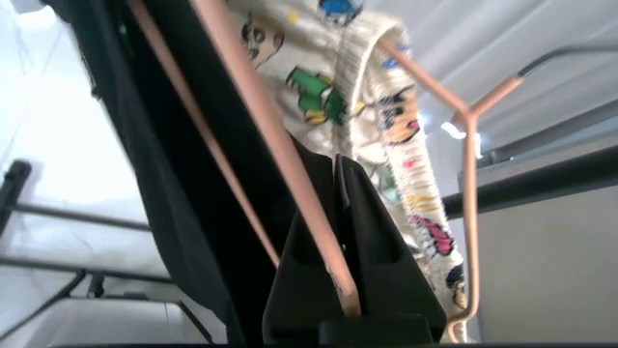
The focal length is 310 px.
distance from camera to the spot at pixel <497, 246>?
135.3 centimetres.
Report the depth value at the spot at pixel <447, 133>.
163.8 centimetres.
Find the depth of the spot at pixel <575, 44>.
104.1 centimetres.
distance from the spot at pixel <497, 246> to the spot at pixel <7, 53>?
198.4 centimetres.
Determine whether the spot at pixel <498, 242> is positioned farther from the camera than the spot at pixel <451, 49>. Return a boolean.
True
